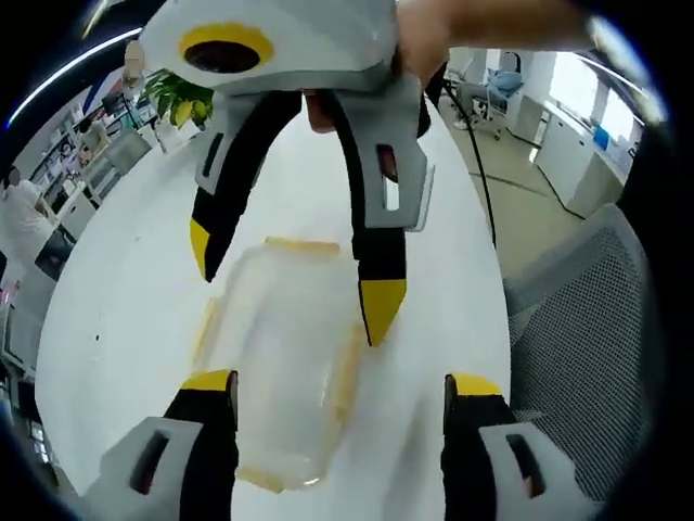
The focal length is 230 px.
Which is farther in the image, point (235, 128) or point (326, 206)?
point (326, 206)

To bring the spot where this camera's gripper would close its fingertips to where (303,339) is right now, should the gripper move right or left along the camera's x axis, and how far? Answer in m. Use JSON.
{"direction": "left", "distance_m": 0.036}

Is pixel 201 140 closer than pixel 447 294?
No

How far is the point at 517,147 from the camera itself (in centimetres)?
217.3

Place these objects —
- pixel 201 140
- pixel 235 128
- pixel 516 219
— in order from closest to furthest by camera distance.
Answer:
pixel 235 128, pixel 201 140, pixel 516 219

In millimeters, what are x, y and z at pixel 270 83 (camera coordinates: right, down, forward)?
(-32, -80, 71)

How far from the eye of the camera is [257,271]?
0.256 meters

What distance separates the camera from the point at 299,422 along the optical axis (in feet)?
0.550

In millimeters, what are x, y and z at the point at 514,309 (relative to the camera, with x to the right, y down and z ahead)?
(208, 49, 220)

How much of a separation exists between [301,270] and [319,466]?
0.203m

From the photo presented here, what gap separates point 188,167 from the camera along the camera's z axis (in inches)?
17.52

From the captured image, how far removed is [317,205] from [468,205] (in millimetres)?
225

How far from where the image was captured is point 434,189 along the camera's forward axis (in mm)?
320

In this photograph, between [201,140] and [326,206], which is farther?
[201,140]

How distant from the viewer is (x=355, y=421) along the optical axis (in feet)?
0.548

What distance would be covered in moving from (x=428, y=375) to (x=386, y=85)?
0.701 feet

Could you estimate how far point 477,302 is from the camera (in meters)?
0.218

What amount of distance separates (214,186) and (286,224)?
0.623 feet

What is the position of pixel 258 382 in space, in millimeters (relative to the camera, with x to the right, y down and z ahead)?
(-81, 107, 189)

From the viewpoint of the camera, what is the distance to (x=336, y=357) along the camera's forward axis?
0.200 m

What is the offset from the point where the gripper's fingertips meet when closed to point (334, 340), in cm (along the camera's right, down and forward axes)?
(-0.6, 1.6, 8.5)

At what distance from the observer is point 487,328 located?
20.1cm

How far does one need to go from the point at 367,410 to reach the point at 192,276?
0.265m

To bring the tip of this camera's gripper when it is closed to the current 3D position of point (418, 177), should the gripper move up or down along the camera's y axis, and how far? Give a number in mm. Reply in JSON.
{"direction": "up", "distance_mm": 86}

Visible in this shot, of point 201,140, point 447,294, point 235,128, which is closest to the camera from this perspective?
point 235,128

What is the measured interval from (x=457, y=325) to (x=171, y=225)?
0.461m

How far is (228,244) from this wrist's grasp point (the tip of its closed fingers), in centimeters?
9.8
